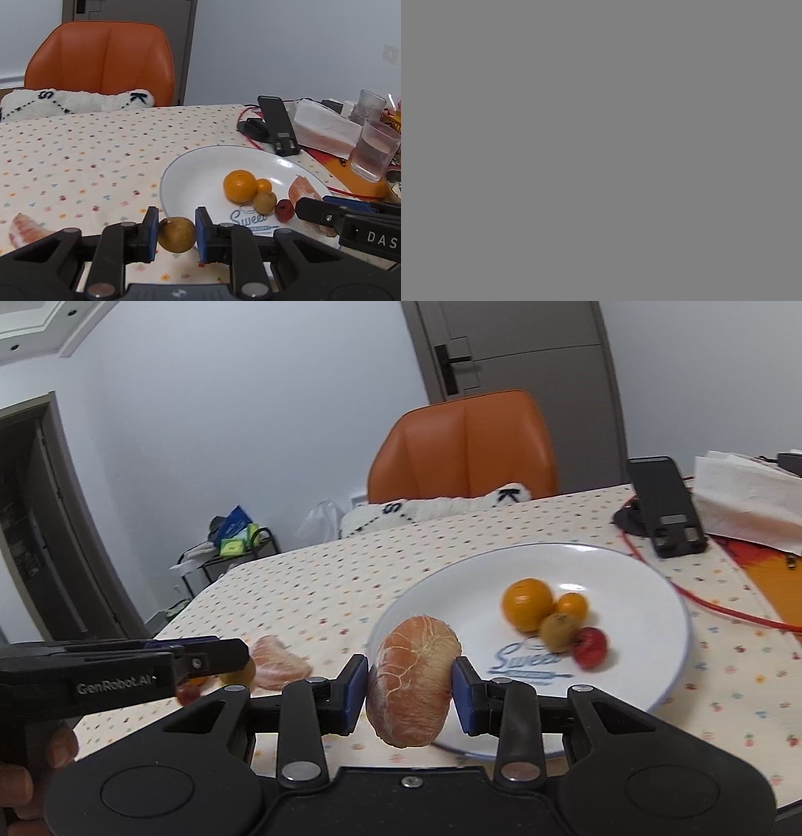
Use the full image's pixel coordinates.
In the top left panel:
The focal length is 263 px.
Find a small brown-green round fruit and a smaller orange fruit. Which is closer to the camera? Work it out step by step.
Small brown-green round fruit: pixel (178, 234), depth ≈ 14.0 cm
Smaller orange fruit: pixel (264, 186), depth ≈ 29.4 cm
Compare the depths: 14.0 < 29.4
Closer to the camera: small brown-green round fruit
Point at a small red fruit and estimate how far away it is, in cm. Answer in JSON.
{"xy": [284, 210], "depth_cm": 26.9}
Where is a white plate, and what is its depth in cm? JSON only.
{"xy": [192, 176], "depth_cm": 30.4}
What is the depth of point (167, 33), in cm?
164.2
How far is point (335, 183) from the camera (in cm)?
35.9
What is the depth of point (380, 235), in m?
0.107
